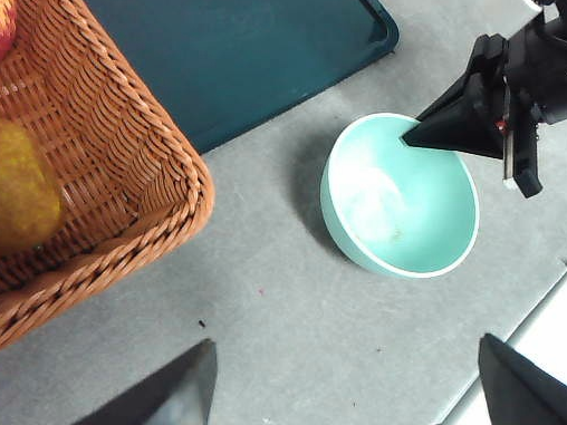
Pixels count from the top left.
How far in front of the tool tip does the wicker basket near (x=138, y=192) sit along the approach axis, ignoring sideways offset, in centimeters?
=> approx. 19.6 cm
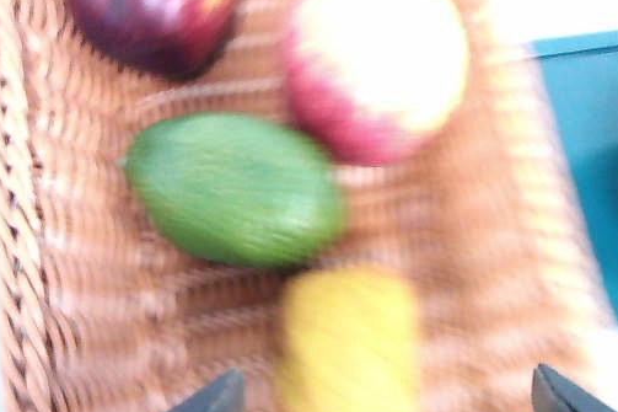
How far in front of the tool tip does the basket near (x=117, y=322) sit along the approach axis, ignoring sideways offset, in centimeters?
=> approx. 8.8 cm
